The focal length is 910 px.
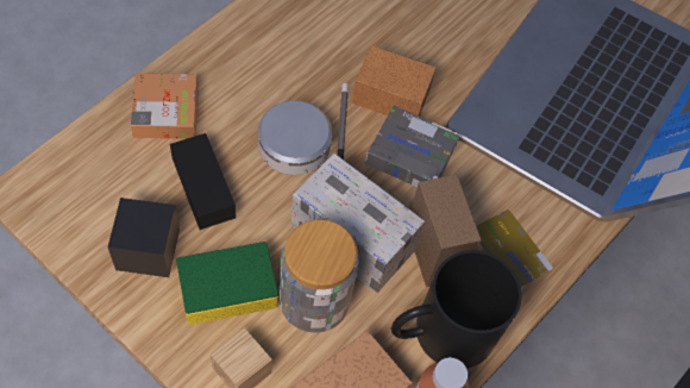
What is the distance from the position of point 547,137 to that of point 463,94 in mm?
116

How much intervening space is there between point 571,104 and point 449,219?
11.32 inches

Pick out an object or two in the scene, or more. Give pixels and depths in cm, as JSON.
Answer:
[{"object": "box", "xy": [391, 82], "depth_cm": 107.0}, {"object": "card", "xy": [513, 246], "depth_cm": 103.1}]

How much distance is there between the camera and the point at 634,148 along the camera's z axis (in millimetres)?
1095

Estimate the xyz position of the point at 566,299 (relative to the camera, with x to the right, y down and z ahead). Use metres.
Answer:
(0.492, 0.234, 2.040)

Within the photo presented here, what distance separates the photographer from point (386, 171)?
1061 mm

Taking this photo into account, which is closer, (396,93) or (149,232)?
(149,232)

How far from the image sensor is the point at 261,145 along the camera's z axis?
1039 mm

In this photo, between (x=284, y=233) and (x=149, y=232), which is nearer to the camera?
(x=149, y=232)

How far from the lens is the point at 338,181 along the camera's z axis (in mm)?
966

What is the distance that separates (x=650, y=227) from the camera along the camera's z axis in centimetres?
214.5

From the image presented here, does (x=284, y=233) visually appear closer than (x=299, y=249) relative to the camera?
No

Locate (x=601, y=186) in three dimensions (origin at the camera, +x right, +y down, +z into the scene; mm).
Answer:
(295, -9, 1064)

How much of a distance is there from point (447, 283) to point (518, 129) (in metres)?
0.24

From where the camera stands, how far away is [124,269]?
3.195ft

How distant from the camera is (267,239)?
1.01m

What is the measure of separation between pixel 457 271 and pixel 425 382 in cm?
13.5

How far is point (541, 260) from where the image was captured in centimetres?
102.6
